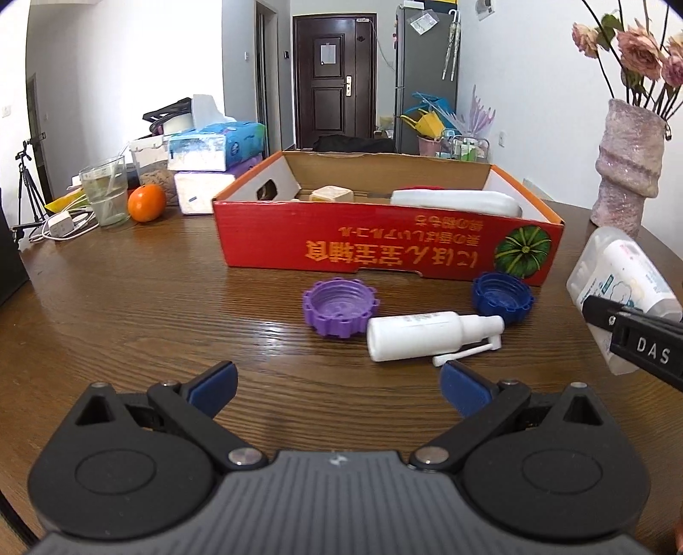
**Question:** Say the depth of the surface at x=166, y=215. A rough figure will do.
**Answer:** 44 cm

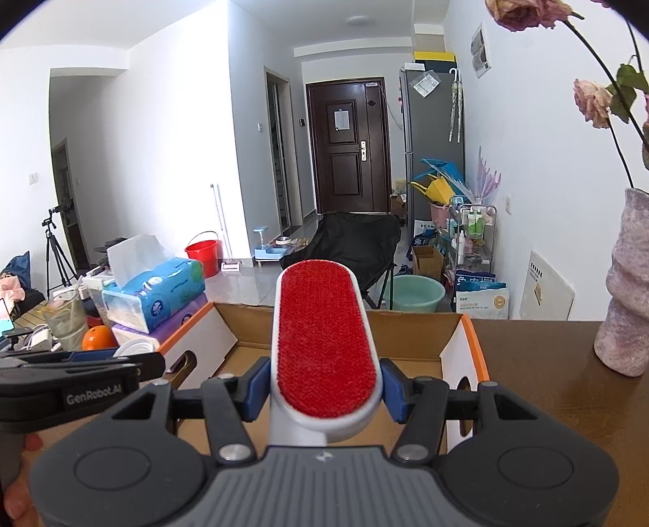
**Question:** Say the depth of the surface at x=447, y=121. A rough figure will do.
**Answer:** 222 cm

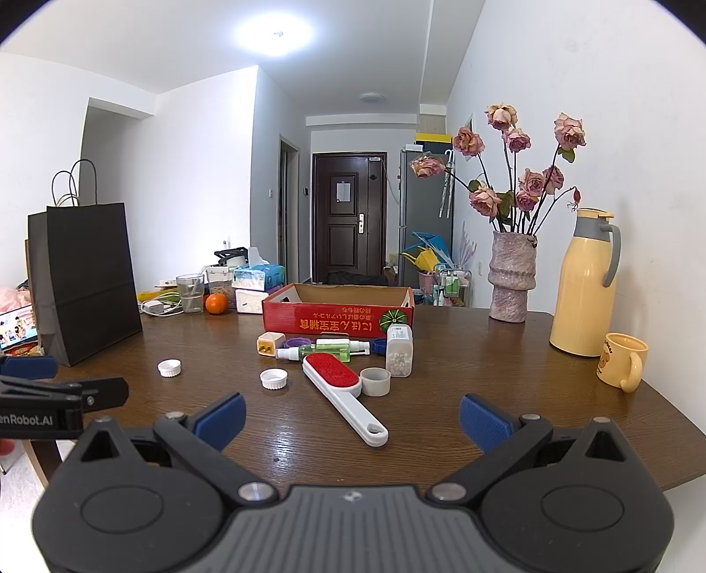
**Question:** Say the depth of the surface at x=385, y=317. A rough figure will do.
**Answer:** 67 cm

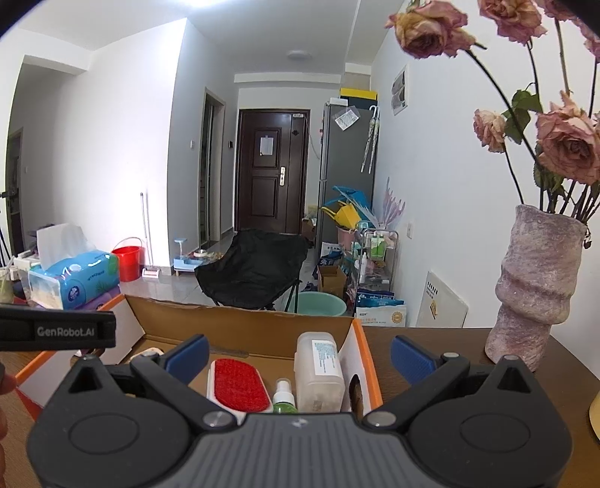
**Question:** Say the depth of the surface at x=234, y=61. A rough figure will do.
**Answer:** 306 cm

